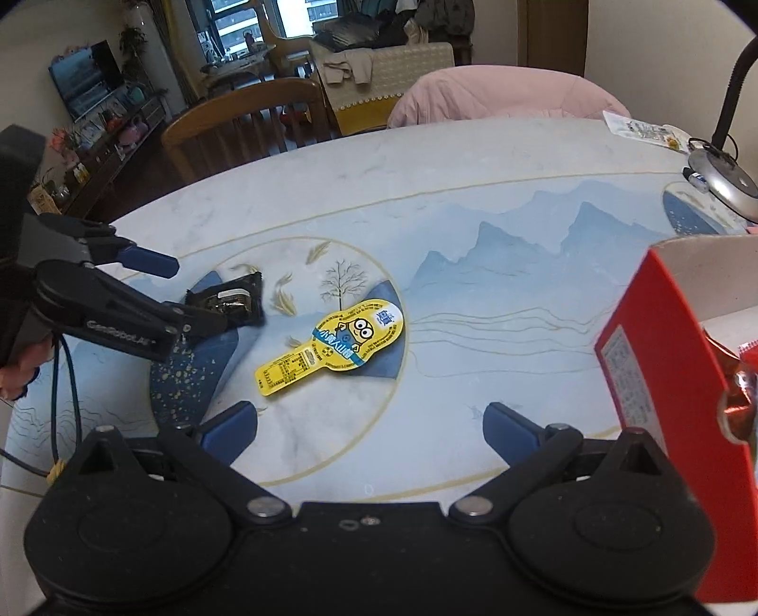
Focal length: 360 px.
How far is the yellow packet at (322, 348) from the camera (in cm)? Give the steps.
Actual size: about 12.1 cm
Opposite edges: (255, 374), (403, 318)
Size in pixels = sqrt((403 - 255)^2 + (374 - 318)^2) = 158 px
Depth = focal length * actual size / size in pixels = 360 * 12.1 / 158 = 27.6 cm
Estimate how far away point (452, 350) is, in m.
0.260
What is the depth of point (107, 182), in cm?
222.3
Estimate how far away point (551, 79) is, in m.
0.501
